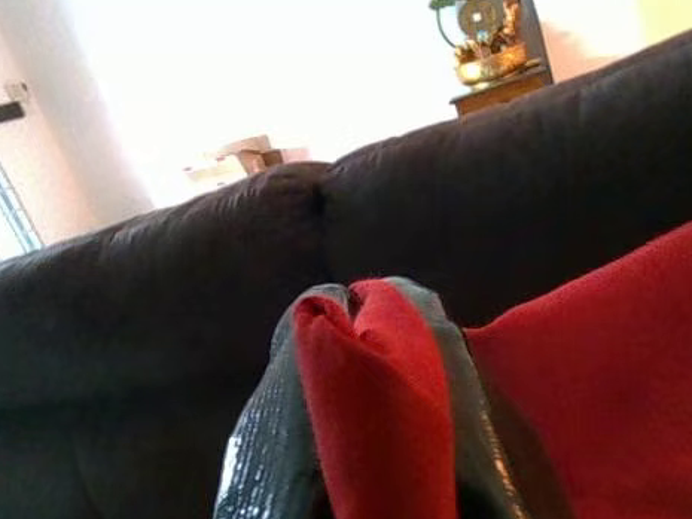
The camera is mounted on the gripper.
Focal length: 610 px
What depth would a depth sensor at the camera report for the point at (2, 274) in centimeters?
81.1 centimetres

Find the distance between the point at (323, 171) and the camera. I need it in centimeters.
66.8 centimetres

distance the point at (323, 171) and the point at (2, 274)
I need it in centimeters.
48.8 centimetres

